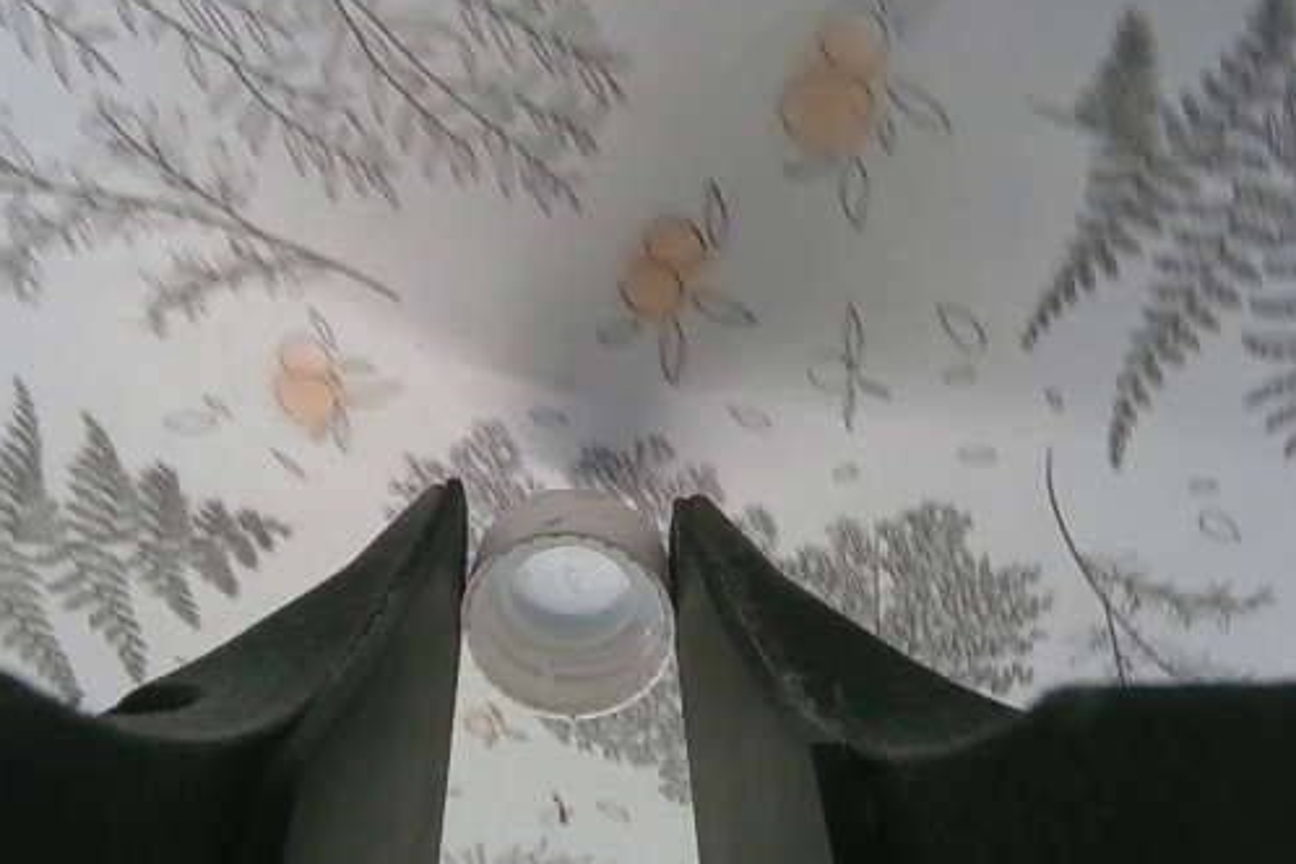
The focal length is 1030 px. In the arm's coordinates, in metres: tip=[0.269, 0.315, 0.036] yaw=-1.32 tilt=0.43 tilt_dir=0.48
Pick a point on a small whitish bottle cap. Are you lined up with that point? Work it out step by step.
Small whitish bottle cap: at (571, 599)
Where the gripper would land: (568, 512)
Gap right in the picture ~ 0.001 m
Gap up in the picture ~ -0.007 m
Picture right, in the arm's axes = (cos(yaw), sin(yaw)) = (cos(-1.32), sin(-1.32)) = (0.248, -0.969)
Picture up, in the arm's axes = (-sin(yaw), cos(yaw)) = (0.969, 0.248)
Move = gap right * picture right + gap up * picture up = 0.001 * (0.248, -0.969) + (-0.007) * (0.969, 0.248) = (-0.007, -0.003) m
Target = tip + move = (0.269, 0.315) + (-0.007, -0.003) = (0.262, 0.312) m
Length of the move = sqrt((-0.007)**2 + (-0.003)**2) = 0.008 m
Lined up (within 0.02 m)? 0.008 < 0.02, so yes
